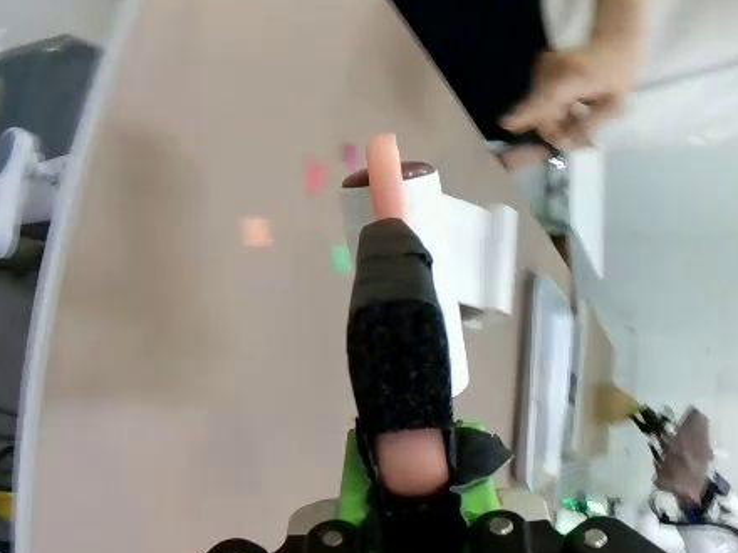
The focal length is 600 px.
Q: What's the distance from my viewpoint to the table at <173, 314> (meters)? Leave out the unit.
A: 0.309
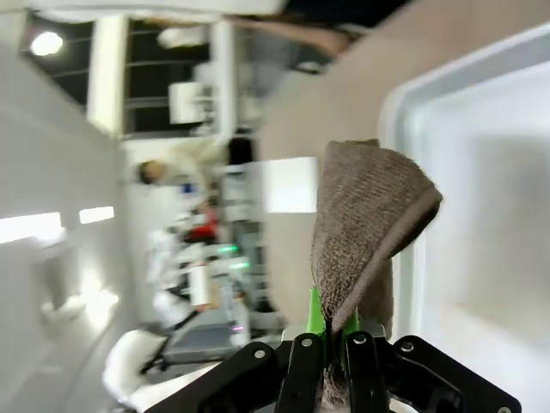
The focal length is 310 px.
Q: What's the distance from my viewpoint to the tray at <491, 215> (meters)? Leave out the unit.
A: 0.221
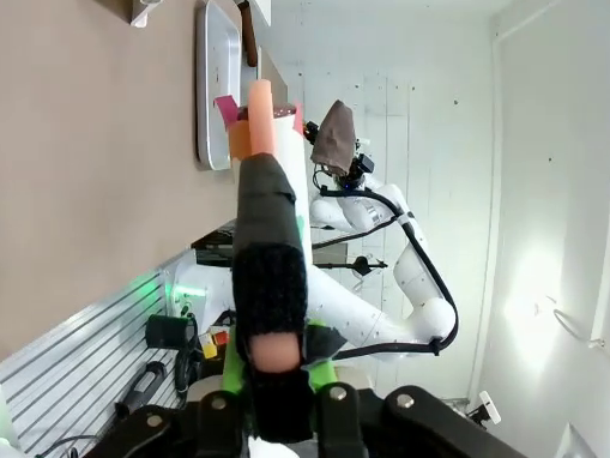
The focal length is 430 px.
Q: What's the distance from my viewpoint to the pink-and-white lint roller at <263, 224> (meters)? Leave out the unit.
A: 0.115
